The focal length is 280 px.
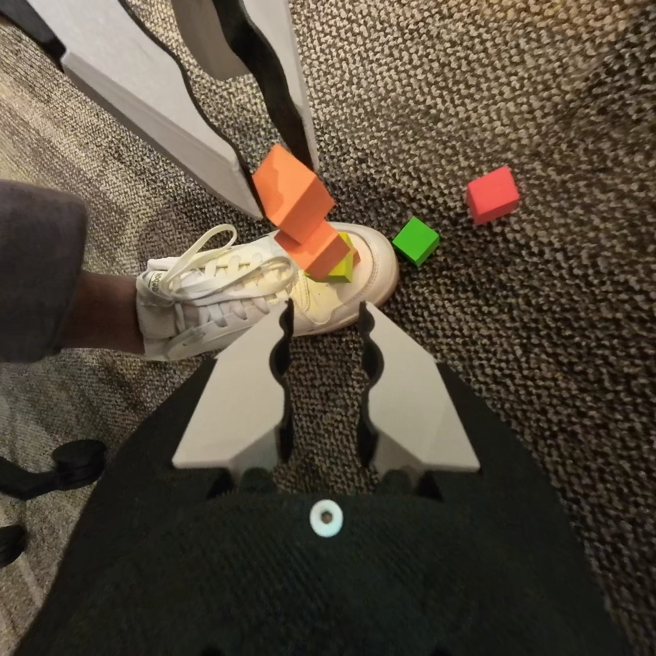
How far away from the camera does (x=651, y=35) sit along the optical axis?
0.576 ft

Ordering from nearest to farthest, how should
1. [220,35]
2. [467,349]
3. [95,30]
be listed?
[95,30] < [220,35] < [467,349]

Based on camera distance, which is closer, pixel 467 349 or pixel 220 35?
pixel 220 35

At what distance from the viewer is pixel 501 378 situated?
0.21 m

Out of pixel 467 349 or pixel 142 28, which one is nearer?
pixel 142 28

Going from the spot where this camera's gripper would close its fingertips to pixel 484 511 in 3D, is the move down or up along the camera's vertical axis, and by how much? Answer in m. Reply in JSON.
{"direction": "down", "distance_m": 0.051}

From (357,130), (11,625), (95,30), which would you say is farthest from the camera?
(11,625)

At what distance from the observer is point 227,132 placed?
31.9 cm

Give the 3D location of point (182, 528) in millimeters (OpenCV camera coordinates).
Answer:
(-26, 35, 48)

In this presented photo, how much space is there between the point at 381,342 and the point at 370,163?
21.8cm

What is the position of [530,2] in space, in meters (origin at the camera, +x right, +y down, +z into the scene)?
(0.148, -0.237, 0.201)

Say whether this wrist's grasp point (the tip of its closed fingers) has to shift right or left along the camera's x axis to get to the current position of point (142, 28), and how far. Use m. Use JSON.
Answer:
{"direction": "left", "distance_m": 0.050}

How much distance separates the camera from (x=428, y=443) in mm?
67

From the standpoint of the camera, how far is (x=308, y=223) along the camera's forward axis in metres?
0.12

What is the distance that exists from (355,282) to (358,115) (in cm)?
16.8

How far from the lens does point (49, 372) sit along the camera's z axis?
0.49 metres

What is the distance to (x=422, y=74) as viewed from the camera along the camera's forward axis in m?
0.23

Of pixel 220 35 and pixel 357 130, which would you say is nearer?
pixel 220 35

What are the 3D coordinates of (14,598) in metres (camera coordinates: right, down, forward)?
(-0.658, 0.568, 0.577)

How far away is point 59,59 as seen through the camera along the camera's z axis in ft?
0.23

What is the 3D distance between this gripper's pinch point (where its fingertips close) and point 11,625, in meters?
1.03

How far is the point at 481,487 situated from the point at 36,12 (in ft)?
0.48

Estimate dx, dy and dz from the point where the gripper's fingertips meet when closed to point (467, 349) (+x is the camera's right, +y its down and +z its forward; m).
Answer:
(0.114, 0.032, 0.071)

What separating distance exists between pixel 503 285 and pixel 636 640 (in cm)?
25.6

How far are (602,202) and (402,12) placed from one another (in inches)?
9.01

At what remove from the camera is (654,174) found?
6.97 inches

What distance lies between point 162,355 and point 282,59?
0.22 meters
